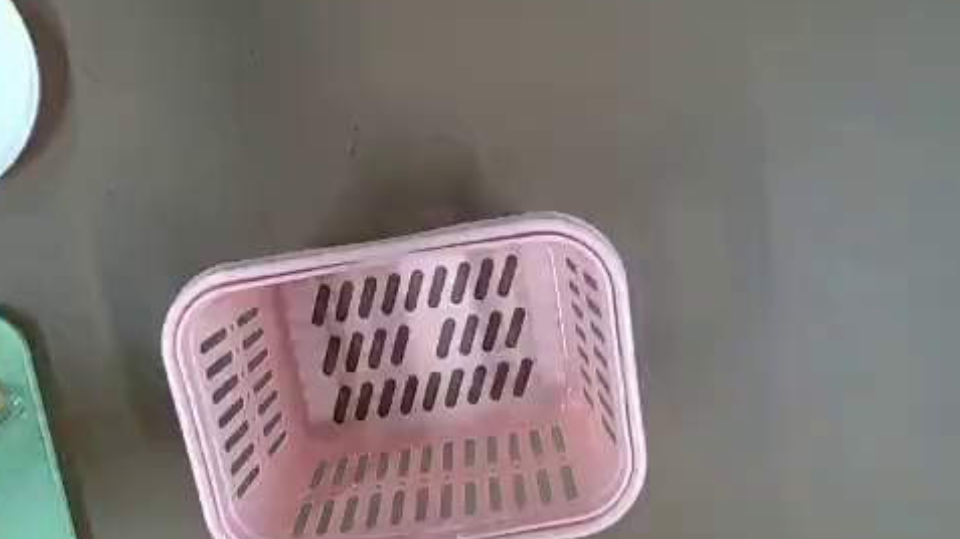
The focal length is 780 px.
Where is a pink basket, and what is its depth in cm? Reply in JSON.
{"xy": [423, 397], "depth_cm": 62.4}
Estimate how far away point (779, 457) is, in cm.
62.5
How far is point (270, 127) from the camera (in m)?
0.577
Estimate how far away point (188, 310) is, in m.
0.460
